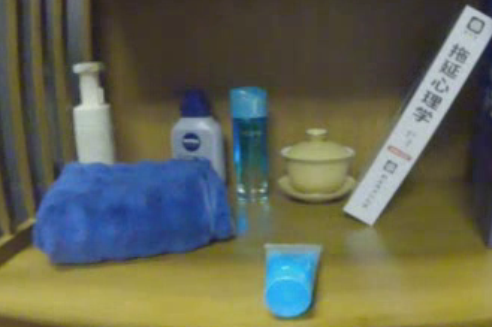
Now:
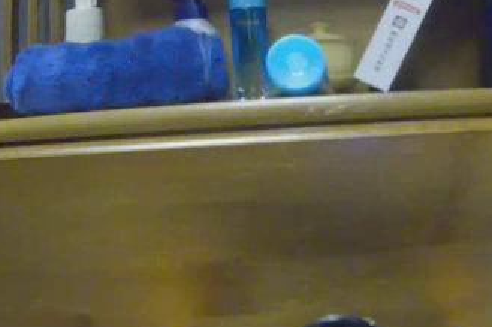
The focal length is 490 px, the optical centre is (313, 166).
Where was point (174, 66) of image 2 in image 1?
[183, 224]
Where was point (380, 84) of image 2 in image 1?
[367, 219]
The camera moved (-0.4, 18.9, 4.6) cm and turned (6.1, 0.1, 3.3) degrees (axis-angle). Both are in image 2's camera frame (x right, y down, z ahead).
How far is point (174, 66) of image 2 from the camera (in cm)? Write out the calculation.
Same point in image 1: (183, 224)
Lens distortion: too large to triangulate
Estimated depth ~ 35.3 cm
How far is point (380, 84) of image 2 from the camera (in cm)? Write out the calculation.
Same point in image 1: (367, 219)
Lens distortion: too large to triangulate
Estimated depth ~ 43.4 cm
